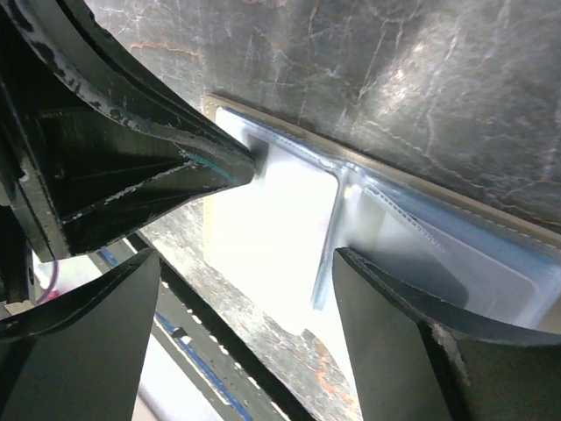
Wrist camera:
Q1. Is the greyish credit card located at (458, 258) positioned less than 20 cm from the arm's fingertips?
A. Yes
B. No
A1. A. Yes

